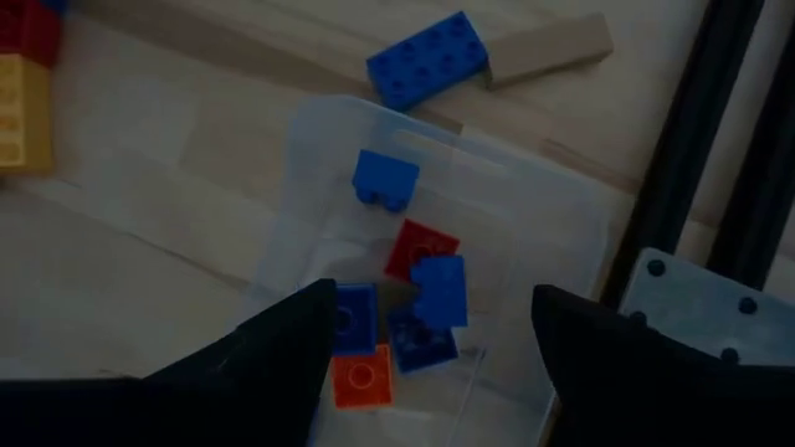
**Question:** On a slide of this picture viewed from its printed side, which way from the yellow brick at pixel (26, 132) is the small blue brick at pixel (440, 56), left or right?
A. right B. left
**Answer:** A.

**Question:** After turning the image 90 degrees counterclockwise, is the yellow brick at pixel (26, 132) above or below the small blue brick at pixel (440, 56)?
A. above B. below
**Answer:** B.

